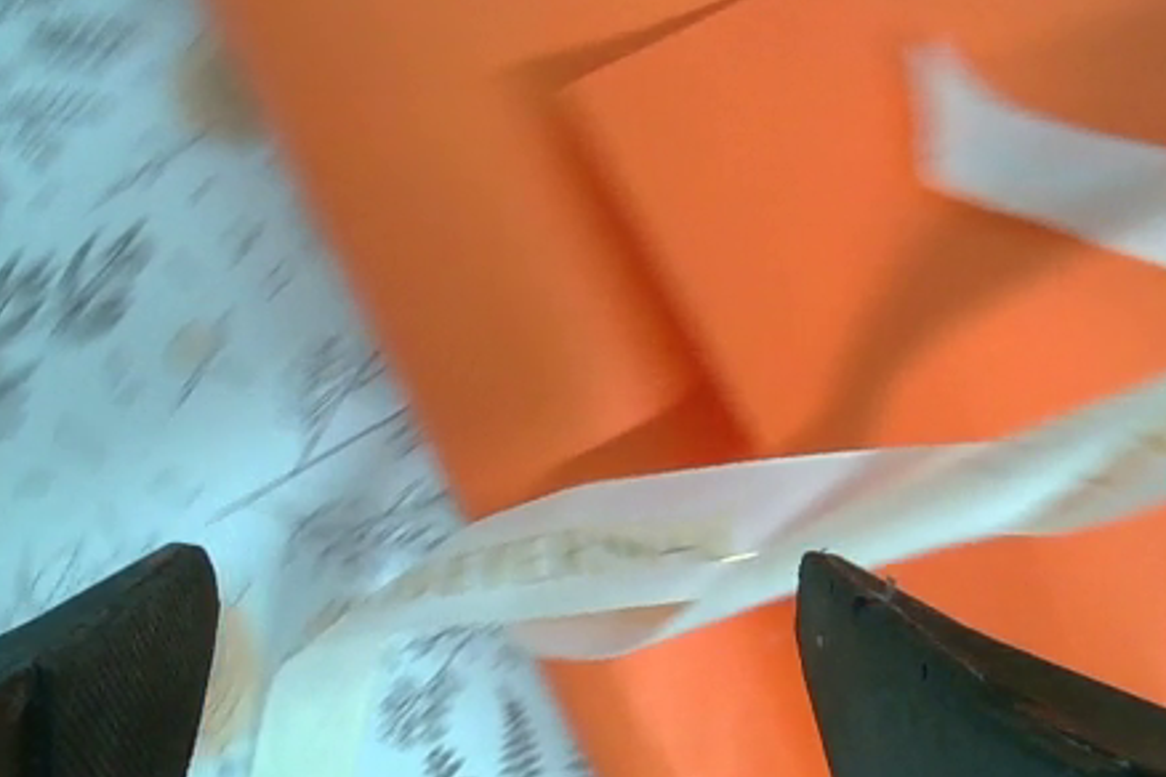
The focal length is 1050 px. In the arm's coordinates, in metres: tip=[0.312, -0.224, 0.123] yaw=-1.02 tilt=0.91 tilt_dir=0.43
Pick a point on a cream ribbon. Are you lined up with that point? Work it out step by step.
Cream ribbon: at (613, 568)
Going straight down, the gripper lands at: (459, 542)
Error right in the image ~ 0.028 m
Error up in the image ~ -0.004 m
Image right, in the arm's axes = (cos(yaw), sin(yaw)) = (cos(-1.02), sin(-1.02)) = (0.523, -0.852)
Image up, in the arm's axes = (-sin(yaw), cos(yaw)) = (0.852, 0.523)
Move = error right * image right + error up * image up = 0.028 * (0.523, -0.852) + (-0.004) * (0.852, 0.523) = (0.011, -0.026) m
Target = tip + move = (0.312, -0.224) + (0.011, -0.026) = (0.323, -0.250) m
Length of the move = sqrt(0.011**2 + (-0.026)**2) = 0.028 m
Lined up (within 0.02 m)? 0.028 >= 0.02, so no
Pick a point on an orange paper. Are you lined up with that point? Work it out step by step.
Orange paper: at (600, 150)
Going straight down, the gripper lands at: (459, 542)
Error right in the image ~ 0.025 m
Error up in the image ~ 0.075 m
Image right, in the arm's axes = (cos(yaw), sin(yaw)) = (cos(-1.02), sin(-1.02)) = (0.523, -0.852)
Image up, in the arm's axes = (-sin(yaw), cos(yaw)) = (0.852, 0.523)
Move = error right * image right + error up * image up = 0.025 * (0.523, -0.852) + 0.075 * (0.852, 0.523) = (0.077, 0.018) m
Target = tip + move = (0.312, -0.224) + (0.077, 0.018) = (0.389, -0.206) m
Length of the move = sqrt(0.077**2 + 0.018**2) = 0.079 m
Lined up (within 0.02 m)? 0.079 >= 0.02, so no
